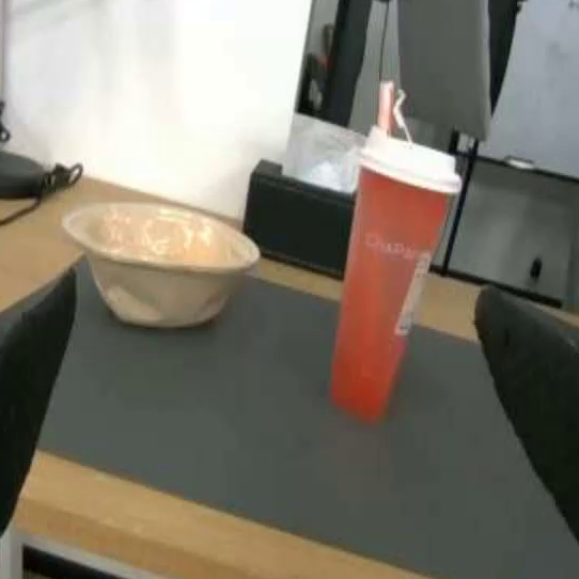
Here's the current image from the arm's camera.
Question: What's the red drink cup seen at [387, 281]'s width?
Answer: Looks like 6.8cm.

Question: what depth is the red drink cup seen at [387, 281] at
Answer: About 44.1cm.

